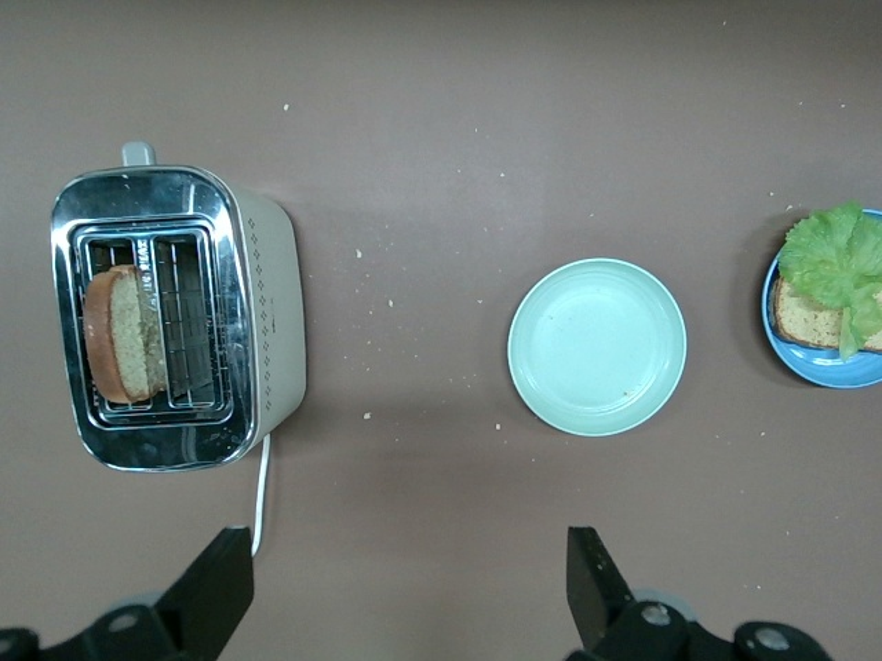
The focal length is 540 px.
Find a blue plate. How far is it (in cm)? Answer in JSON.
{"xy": [819, 365], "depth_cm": 59.9}
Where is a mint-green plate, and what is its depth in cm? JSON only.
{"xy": [598, 329], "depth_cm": 60.0}
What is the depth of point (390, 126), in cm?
58.3
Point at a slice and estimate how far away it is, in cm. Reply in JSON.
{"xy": [120, 327], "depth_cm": 38.8}
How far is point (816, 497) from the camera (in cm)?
62.9
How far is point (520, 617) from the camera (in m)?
0.644
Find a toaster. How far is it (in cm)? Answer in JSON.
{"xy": [210, 247], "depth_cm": 41.6}
